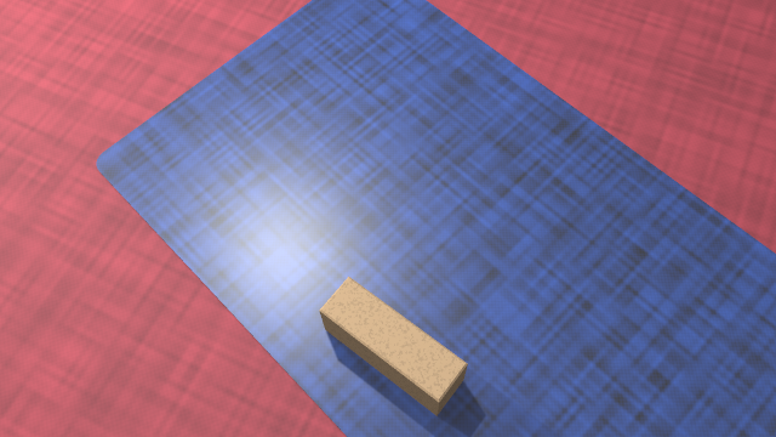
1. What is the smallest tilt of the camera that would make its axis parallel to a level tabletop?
About 63°.
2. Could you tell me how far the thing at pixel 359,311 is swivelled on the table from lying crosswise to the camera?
About 38°.
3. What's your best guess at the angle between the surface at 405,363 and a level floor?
About 1°.
